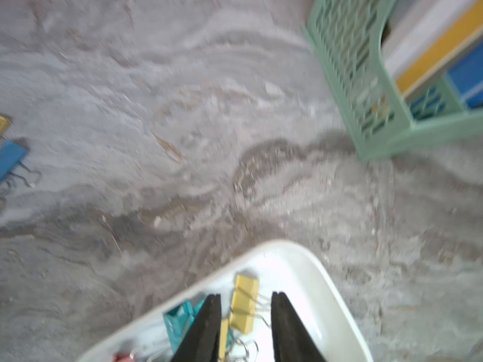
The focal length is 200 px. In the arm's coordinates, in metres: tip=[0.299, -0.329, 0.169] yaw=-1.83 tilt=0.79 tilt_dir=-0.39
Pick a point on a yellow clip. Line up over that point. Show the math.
Yellow clip: pixel (245, 305)
Going straight down, the gripper lands at: (229, 273)
Error right in the picture ≈ 0.018 m
Error up in the picture ≈ -0.029 m
Picture right, in the arm's axes = (cos(yaw), sin(yaw)) = (cos(-1.83), sin(-1.83)) = (-0.256, -0.967)
Picture up, in the arm's axes = (-sin(yaw), cos(yaw)) = (0.967, -0.256)
Move = error right × picture right + error up × picture up = 0.018 × (-0.256, -0.967) + (-0.029) × (0.967, -0.256) = (-0.033, -0.010) m
New position = tip + move = (0.299, -0.329) + (-0.033, -0.010) = (0.266, -0.339) m
Length of the move = √((-0.033)² + (-0.010)²) = 0.034 m
Lined up before the move (within 0.02 m)? 0.034 ≥ 0.02, so no
